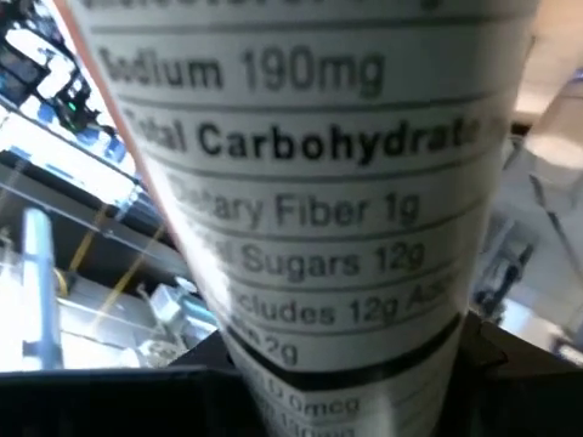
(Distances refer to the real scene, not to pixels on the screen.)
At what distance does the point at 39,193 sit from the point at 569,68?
10.179 ft

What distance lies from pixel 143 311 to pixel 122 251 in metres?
0.493

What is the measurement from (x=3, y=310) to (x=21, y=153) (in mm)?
991

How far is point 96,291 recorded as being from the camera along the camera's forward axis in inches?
119.21

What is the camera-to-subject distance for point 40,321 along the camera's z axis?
7.660 feet

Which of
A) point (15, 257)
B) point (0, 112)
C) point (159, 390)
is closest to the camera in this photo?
point (159, 390)

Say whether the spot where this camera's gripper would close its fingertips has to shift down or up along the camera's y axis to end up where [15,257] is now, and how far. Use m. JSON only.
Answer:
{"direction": "down", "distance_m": 0.255}

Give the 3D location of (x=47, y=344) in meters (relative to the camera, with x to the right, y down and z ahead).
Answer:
(-1.385, 0.717, 2.268)

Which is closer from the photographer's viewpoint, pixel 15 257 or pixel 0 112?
pixel 0 112

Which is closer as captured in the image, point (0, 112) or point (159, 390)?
point (159, 390)

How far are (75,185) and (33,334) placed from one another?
1030 mm

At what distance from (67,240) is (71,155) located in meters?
0.655

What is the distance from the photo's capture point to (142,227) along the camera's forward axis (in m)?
3.068

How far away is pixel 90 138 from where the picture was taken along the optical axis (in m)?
2.604

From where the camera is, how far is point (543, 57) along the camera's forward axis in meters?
0.451

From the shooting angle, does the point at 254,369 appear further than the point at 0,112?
No

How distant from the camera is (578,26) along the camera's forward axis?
390 millimetres

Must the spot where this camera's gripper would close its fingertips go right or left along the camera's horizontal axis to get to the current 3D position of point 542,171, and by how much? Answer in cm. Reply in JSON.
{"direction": "right", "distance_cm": 25.1}

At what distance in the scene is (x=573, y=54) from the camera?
42.1cm

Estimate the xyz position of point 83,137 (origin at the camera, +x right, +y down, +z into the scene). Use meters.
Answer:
(-1.340, -0.520, 2.577)

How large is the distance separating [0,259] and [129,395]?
3330 millimetres

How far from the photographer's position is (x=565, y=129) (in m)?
0.408

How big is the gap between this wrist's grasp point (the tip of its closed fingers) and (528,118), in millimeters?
591

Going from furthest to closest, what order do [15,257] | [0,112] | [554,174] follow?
[15,257], [0,112], [554,174]

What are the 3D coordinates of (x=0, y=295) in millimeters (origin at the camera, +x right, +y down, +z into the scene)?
(-1849, 492, 2546)

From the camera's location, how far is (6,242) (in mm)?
2833

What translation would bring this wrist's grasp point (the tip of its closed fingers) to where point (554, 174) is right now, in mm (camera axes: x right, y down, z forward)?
(263, -67, 292)
